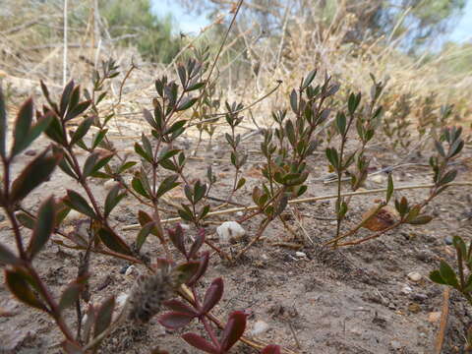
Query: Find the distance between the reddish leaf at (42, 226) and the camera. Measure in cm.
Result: Roughly 11.0 cm.
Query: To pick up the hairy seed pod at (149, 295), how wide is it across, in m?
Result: Roughly 0.009 m.
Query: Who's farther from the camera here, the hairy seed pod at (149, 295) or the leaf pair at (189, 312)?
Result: The leaf pair.
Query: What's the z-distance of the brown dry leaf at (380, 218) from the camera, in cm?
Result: Roughly 26.3 cm.
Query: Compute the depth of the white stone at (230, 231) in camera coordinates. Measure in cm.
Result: Roughly 23.7 cm.
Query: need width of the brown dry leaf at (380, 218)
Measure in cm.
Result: Roughly 1.4 cm.
